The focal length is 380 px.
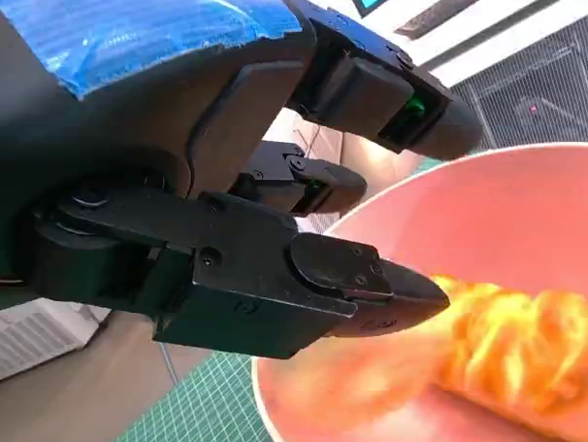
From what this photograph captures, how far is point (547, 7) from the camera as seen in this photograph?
0.777m

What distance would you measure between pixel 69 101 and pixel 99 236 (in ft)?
0.067

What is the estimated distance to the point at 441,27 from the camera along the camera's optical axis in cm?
87.4

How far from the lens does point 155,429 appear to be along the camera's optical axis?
1.144 ft

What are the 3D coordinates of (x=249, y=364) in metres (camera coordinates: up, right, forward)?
(-0.133, -0.041, 0.351)

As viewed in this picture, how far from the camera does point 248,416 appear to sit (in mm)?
299

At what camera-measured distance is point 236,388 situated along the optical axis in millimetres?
336

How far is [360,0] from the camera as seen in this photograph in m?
0.952

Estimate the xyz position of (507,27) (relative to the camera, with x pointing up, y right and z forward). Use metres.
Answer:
(0.416, 0.461, 0.811)

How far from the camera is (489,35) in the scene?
0.824 m

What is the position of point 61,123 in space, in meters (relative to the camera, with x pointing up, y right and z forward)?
(0.013, -0.031, 0.051)

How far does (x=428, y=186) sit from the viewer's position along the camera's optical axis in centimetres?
24.7

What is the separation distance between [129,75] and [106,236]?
25 mm

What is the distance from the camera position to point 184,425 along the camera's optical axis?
333 mm
